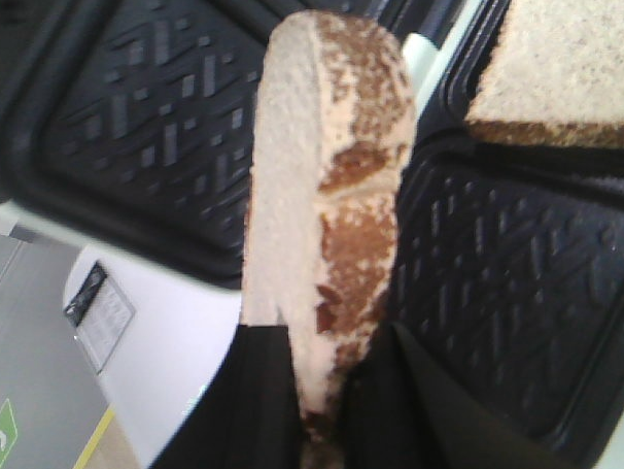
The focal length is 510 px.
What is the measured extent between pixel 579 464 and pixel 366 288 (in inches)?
5.22

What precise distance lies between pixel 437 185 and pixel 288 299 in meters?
0.17

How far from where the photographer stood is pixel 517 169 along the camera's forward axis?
0.22 metres

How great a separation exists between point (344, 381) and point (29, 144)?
0.527 feet

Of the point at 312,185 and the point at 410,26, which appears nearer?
the point at 312,185

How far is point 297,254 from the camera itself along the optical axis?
96 mm

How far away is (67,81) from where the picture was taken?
19.1cm

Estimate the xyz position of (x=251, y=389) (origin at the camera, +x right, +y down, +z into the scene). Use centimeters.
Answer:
(-1.0, 2.6, 8.5)

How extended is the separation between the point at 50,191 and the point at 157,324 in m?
0.28

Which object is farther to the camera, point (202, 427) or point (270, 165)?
point (270, 165)

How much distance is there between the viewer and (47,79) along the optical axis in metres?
0.19

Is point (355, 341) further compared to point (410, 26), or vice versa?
point (410, 26)

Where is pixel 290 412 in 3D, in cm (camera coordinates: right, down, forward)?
(-0.3, 2.9, 8.5)

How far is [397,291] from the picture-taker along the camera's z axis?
243mm

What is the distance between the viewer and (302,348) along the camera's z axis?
93mm

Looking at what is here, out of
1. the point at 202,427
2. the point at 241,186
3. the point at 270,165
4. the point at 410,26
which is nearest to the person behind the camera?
the point at 202,427

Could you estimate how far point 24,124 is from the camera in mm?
188

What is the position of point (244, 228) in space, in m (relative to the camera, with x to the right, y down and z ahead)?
(-0.033, -0.003, 0.247)

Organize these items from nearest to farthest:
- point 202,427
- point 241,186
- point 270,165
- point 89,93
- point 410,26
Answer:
1. point 202,427
2. point 270,165
3. point 89,93
4. point 241,186
5. point 410,26

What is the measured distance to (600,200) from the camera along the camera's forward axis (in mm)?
198

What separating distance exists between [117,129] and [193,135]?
31 millimetres

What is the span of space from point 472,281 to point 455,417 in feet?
0.50

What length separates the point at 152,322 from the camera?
460 mm
